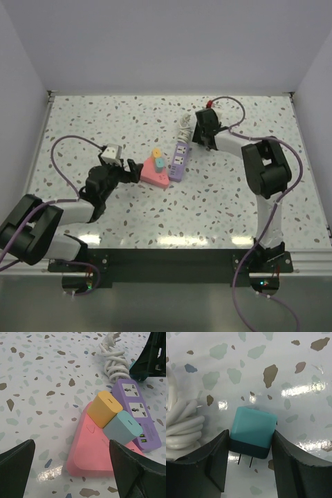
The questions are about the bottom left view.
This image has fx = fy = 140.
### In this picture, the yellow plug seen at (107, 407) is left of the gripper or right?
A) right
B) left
A)

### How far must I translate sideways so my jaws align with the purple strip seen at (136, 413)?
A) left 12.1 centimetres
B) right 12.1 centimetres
B)

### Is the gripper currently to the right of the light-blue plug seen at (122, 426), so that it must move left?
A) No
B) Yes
A)

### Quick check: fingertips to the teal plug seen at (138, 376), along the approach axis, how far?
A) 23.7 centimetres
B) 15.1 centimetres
A)

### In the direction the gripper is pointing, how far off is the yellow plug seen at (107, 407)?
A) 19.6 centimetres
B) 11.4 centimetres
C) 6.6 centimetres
C)

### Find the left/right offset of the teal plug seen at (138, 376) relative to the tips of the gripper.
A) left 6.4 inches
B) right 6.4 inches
B)

